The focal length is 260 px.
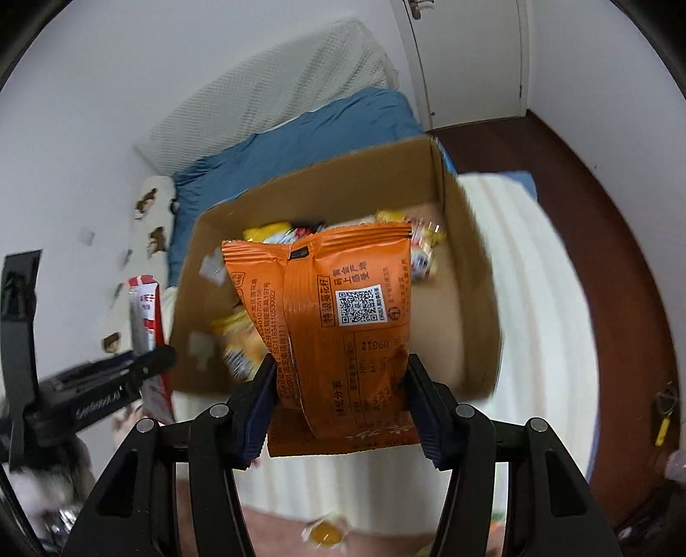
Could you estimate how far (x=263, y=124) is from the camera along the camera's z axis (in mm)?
1238

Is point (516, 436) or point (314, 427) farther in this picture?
point (314, 427)

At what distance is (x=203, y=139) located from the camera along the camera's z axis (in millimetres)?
1233

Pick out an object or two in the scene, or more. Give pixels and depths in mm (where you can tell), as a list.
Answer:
- small wrapped candy (326, 534)
- white headboard cushion (266, 94): 1094 mm
- orange snack bag (343, 326): 92 mm

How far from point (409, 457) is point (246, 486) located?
0.763ft

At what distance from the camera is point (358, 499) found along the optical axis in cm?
23.6

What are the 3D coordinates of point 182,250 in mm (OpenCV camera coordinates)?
(-730, -187, 1068)

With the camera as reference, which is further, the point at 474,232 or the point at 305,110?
the point at 305,110

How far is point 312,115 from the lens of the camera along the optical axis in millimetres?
1150

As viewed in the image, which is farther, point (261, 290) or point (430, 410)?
point (261, 290)

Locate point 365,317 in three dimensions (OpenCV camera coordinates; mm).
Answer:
(9, 10, 92)

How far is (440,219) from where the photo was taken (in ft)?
1.025

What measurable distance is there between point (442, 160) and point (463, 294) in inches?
5.57

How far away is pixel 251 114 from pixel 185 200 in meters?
0.602

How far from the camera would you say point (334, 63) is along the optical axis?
98.2 cm

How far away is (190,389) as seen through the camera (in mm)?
278

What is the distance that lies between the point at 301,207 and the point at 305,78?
1.228 metres

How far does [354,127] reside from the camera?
977mm
